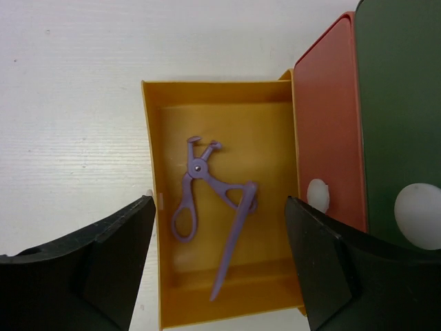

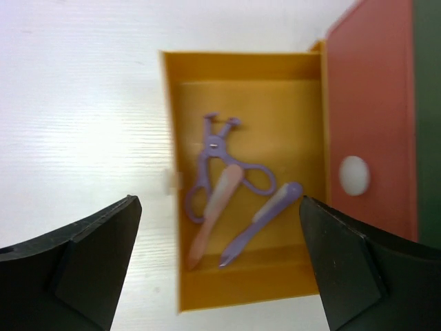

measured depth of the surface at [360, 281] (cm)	8.3
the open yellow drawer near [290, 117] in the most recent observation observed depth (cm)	25.5
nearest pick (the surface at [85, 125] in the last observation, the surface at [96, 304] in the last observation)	surface at [96, 304] in the last observation
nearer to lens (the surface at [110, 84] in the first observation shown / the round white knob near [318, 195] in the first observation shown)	round white knob near [318, 195] in the first observation shown
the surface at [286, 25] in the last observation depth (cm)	25.9
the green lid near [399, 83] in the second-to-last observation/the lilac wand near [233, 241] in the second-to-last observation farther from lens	lilac wand
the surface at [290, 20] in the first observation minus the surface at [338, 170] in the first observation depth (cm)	13.4
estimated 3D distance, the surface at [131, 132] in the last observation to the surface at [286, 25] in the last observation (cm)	17.8
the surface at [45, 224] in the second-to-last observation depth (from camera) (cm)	24.1
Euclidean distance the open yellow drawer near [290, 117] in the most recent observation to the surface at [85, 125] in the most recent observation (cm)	18.8
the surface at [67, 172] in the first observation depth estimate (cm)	24.5
